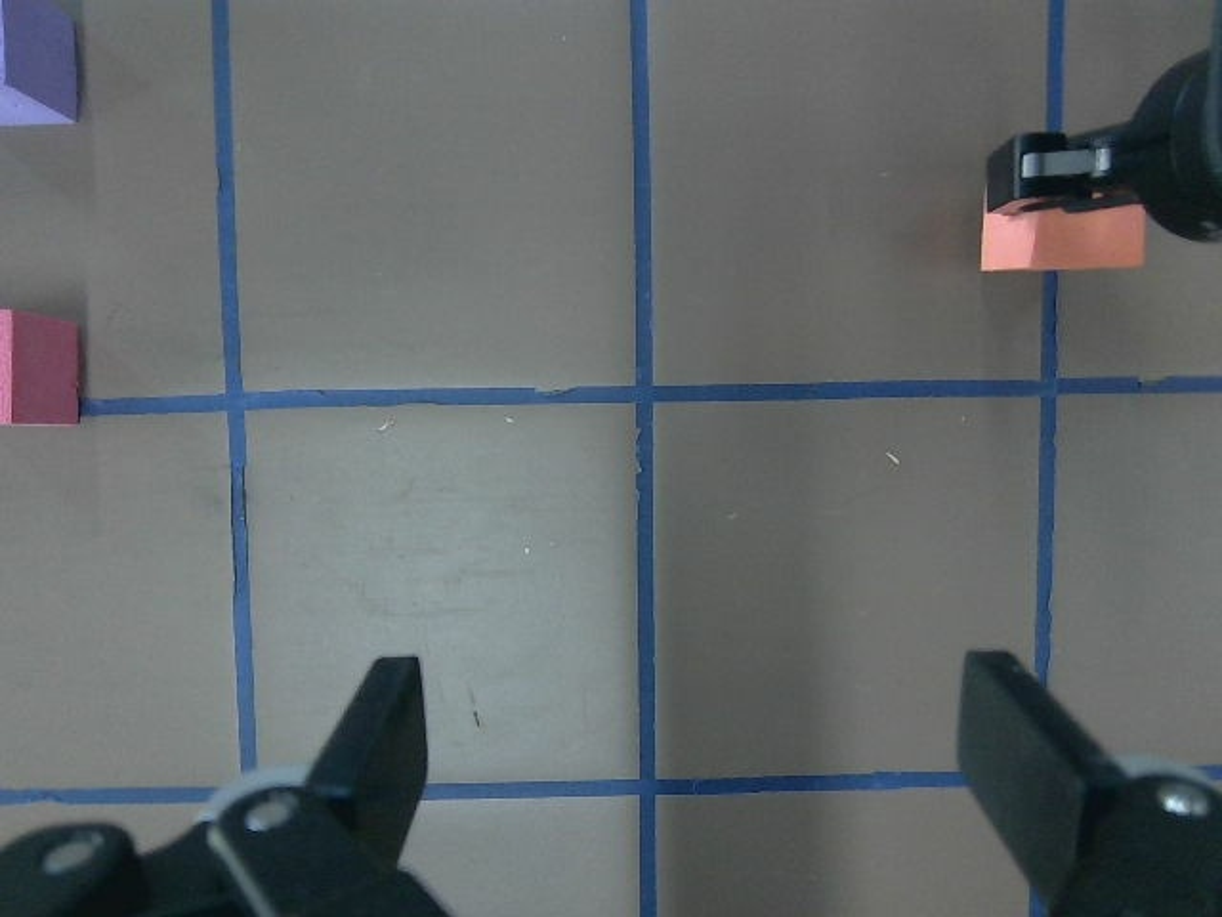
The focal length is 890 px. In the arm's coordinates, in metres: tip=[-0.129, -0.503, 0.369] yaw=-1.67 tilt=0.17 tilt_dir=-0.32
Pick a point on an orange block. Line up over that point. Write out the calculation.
Orange block: at (1045, 239)
Where the gripper would land: (638, 497)
Error right in the picture: about 0.206 m
Error up in the picture: about 0.133 m
Picture right, in the arm's axes = (cos(yaw), sin(yaw)) = (cos(-1.67), sin(-1.67)) = (-0.099, -0.995)
Picture up, in the arm's axes = (-sin(yaw), cos(yaw)) = (0.995, -0.099)
Move = error right * picture right + error up * picture up = 0.206 * (-0.099, -0.995) + 0.133 * (0.995, -0.099) = (0.112, -0.218) m
Goal = tip + move = (-0.129, -0.503) + (0.112, -0.218) = (-0.017, -0.721) m
Distance to move = sqrt(0.112^2 + (-0.218)^2) = 0.245 m
Lined up already (within 0.02 m)? 0.245 >= 0.02, so no
